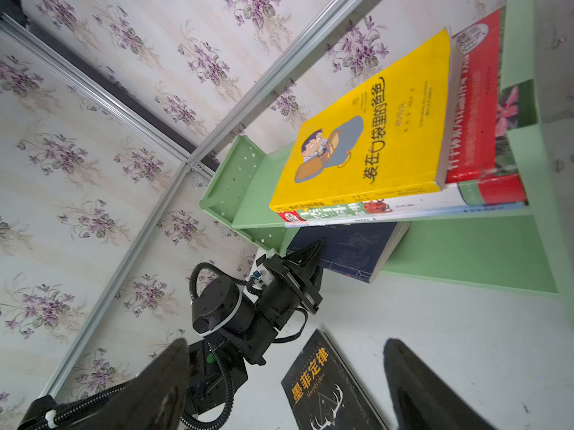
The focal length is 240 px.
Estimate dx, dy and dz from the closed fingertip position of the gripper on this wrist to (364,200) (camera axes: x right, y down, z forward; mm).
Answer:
(72, -63, 129)

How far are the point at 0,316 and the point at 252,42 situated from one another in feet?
2.75

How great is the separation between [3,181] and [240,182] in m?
0.60

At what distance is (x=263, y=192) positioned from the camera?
50.4 centimetres

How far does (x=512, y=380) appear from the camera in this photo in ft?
1.05

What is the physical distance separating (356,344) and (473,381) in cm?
19.1

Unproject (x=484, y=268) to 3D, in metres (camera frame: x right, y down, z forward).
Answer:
(0.237, 0.060, 0.297)

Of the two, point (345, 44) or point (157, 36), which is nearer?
point (345, 44)

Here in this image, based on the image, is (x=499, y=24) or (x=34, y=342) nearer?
(x=499, y=24)

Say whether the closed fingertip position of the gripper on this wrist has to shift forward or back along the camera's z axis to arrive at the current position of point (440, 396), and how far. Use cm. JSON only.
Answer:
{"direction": "back", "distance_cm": 3.2}

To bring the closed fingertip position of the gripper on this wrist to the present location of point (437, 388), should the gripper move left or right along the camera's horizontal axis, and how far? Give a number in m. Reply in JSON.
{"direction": "right", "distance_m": 0.042}

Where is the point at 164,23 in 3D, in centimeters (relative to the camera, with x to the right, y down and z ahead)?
(-30.0, -43.6, 57.8)

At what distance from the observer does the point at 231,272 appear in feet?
3.16

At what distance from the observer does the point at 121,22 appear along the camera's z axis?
0.61 metres

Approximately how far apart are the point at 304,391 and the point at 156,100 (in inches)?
35.12

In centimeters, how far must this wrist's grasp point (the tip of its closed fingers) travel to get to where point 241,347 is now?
29.3

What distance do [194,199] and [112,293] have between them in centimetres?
37.8

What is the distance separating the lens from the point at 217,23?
54.1cm

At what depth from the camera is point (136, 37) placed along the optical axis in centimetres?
62.9

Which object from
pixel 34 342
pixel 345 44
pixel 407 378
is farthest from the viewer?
pixel 34 342

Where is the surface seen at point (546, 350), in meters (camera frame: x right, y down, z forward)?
(0.329, 0.161, 0.313)

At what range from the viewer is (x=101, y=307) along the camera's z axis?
66.4 cm

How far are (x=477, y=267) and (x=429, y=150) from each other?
20.2 cm

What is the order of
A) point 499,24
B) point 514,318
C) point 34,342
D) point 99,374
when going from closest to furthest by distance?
point 499,24
point 514,318
point 34,342
point 99,374

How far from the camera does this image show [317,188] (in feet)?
0.88

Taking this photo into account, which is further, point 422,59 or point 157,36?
point 157,36

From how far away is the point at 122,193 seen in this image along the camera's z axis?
75.8 cm
